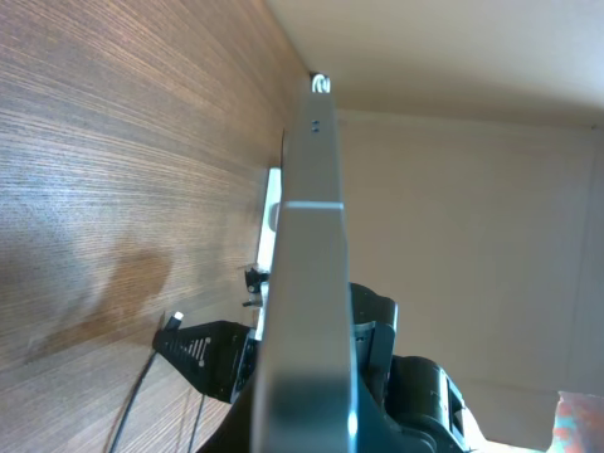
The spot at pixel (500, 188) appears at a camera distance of 38 in.
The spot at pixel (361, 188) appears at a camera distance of 41 in.
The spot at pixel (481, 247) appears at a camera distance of 39 in.
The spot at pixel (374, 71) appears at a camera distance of 31 in.
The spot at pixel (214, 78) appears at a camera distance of 18 in.
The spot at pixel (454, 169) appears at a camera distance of 39 in.
